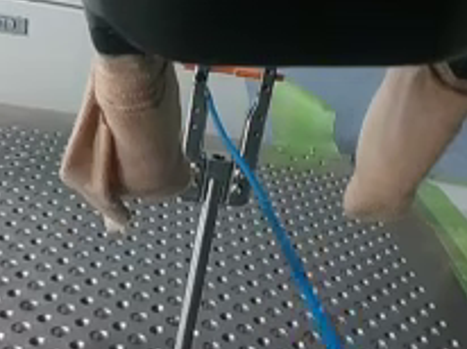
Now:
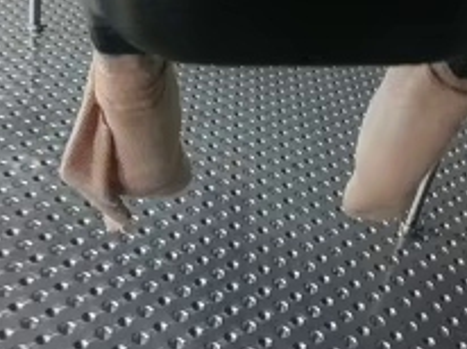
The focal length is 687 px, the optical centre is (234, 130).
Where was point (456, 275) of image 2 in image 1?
out of view
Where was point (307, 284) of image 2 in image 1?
out of view
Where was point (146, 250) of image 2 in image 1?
out of view
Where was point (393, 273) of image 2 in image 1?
out of view
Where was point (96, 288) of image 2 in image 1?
out of view
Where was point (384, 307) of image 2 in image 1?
out of view
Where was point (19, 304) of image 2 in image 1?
out of view
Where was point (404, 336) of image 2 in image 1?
out of view
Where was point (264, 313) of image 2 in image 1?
out of view
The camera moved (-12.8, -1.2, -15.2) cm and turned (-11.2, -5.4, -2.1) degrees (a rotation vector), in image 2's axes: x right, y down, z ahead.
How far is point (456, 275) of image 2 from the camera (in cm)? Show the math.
In image 1: out of view, so can't triangulate
Estimated depth ≈ 48.4 cm
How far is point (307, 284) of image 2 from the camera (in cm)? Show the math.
In image 1: out of view, so can't triangulate
Estimated depth ≈ 44.5 cm
